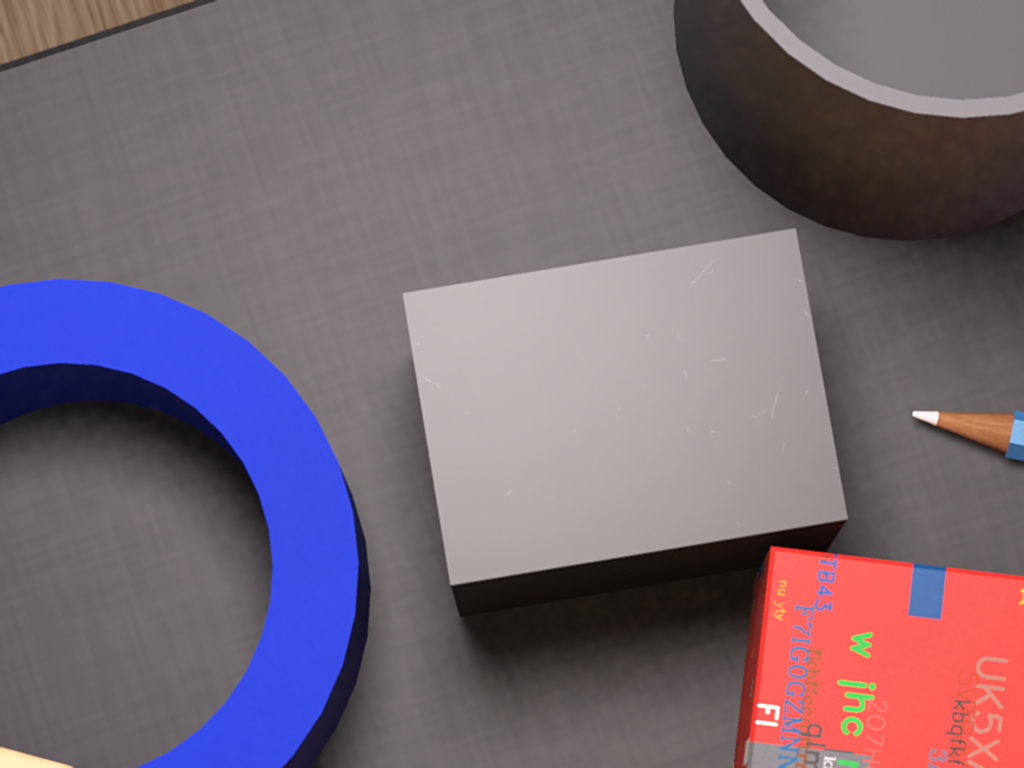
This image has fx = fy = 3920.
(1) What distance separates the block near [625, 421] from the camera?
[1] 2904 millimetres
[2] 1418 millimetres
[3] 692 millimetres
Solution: 3
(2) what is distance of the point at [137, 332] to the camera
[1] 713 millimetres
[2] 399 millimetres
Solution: 1
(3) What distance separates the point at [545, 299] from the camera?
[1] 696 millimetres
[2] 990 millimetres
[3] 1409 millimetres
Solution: 1
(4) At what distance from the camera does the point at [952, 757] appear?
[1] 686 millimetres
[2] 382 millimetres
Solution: 1
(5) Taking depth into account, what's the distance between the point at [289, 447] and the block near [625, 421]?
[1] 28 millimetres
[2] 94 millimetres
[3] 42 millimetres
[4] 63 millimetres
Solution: 4
